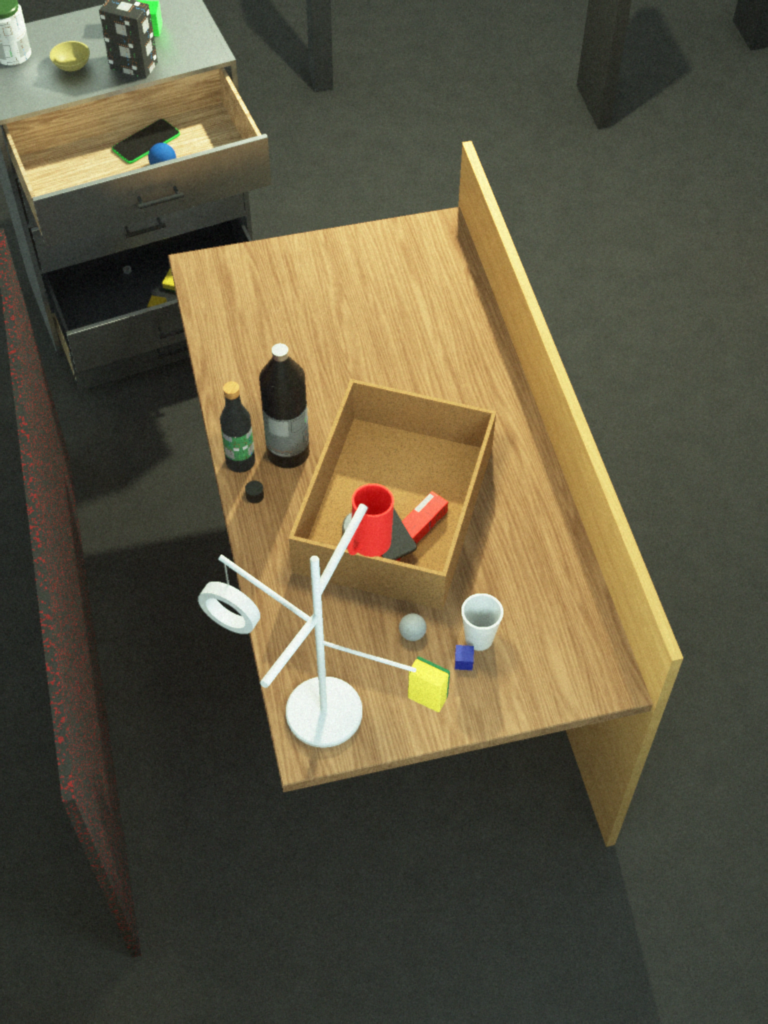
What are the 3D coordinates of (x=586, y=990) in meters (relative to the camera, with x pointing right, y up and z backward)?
(0.417, -0.986, -2.932)

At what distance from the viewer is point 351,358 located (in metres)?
3.039

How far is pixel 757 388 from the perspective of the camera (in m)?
3.854

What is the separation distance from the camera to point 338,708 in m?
2.549

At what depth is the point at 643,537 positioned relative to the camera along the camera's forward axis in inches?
140.72

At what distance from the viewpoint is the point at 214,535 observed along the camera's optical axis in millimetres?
3571

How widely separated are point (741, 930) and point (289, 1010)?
96.3 cm

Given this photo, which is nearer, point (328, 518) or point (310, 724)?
point (310, 724)

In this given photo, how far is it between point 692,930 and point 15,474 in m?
1.996

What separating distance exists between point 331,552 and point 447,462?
1.245 ft

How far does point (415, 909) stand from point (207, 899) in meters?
0.444

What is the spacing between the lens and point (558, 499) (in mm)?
2831

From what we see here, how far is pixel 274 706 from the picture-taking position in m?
2.566

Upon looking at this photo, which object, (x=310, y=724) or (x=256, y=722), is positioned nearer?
(x=310, y=724)

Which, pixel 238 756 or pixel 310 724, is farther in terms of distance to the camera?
pixel 238 756

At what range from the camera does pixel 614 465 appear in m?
3.703

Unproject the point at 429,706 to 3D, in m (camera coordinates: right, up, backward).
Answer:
(0.074, -0.318, -2.328)
